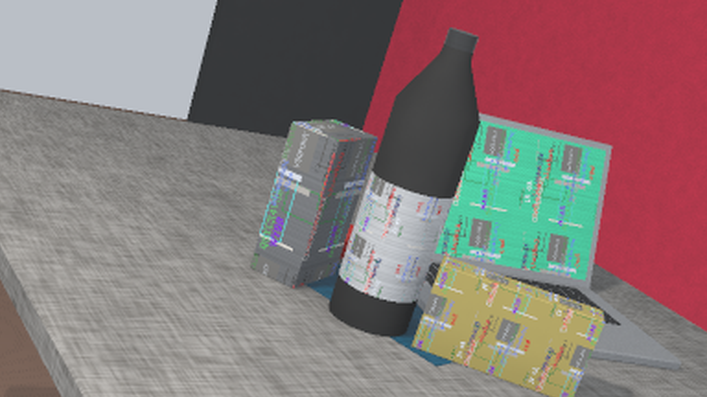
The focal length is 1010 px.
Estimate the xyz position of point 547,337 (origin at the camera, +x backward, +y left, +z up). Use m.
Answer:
(-1.007, -0.193, -0.138)

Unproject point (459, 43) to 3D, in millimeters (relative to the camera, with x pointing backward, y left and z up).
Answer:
(-987, -101, 148)

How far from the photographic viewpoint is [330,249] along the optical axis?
1.135m

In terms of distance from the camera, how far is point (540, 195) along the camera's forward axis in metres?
1.377

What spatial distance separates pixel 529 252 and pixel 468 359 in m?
0.374

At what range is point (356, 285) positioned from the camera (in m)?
1.029

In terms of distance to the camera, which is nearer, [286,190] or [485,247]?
[286,190]

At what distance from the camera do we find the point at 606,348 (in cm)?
118.1

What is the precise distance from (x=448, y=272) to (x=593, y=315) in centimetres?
14.8

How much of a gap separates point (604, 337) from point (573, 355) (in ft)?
0.750

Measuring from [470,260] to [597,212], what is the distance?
21.0 cm

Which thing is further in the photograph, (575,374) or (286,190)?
(286,190)

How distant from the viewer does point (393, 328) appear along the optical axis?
1.039 m

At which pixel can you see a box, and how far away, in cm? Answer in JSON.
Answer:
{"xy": [509, 329], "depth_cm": 101.2}

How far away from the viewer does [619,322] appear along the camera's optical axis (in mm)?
1295

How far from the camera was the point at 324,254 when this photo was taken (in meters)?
1.127

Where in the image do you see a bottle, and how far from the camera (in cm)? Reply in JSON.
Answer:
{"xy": [409, 193], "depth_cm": 99.6}

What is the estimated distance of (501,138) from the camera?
1.353m
